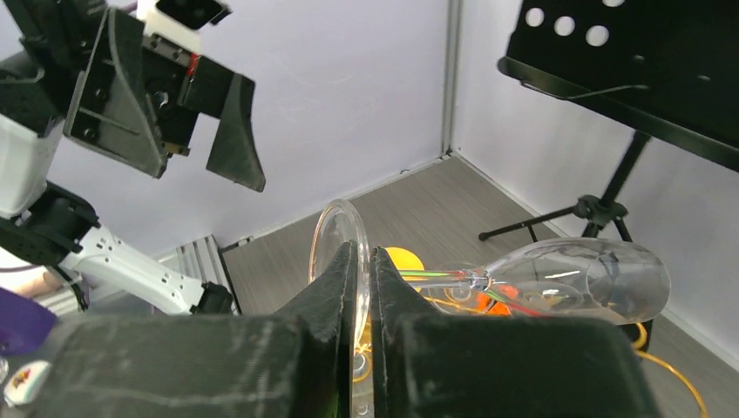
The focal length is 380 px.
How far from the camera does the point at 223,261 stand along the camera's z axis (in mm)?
906

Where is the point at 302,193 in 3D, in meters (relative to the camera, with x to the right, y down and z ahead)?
(-0.187, -0.045, 1.026)

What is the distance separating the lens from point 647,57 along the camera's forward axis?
40.6 centimetres

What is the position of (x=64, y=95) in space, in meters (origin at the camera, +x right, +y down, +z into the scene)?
(-0.291, -0.109, 0.354)

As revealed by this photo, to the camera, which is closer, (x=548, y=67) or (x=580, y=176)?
(x=548, y=67)

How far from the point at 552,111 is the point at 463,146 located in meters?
0.34

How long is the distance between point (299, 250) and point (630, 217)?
0.70m

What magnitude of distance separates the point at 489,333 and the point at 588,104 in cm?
51.5

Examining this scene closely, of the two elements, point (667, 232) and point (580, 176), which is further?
point (580, 176)

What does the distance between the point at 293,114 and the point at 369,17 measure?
0.898 feet

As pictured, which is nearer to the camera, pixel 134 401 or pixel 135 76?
pixel 134 401

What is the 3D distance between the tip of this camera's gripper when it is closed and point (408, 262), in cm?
27.9

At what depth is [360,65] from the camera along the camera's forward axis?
883 millimetres

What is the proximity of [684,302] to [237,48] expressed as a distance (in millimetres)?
977

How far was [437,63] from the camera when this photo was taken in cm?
98.4

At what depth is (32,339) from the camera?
29.69 inches

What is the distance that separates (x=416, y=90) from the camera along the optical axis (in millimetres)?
1005

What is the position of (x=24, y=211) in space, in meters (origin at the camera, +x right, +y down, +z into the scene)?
(-0.446, 0.001, 0.480)

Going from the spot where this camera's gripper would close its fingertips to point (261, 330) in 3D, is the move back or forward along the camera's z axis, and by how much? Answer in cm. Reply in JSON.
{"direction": "back", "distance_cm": 11.6}

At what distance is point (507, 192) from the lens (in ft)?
3.23

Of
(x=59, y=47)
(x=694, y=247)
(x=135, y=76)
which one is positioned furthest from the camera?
(x=694, y=247)

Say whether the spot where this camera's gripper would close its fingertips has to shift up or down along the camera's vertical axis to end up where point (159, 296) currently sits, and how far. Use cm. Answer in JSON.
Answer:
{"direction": "down", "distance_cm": 12.0}

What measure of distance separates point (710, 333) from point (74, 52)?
1.00m

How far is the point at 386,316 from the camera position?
0.256 ft

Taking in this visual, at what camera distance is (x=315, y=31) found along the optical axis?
0.79 meters

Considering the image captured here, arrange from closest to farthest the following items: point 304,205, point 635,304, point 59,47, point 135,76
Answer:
point 635,304 < point 135,76 < point 59,47 < point 304,205

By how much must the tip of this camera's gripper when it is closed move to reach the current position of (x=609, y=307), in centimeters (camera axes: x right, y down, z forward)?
(12.4, 3.3, 4.1)
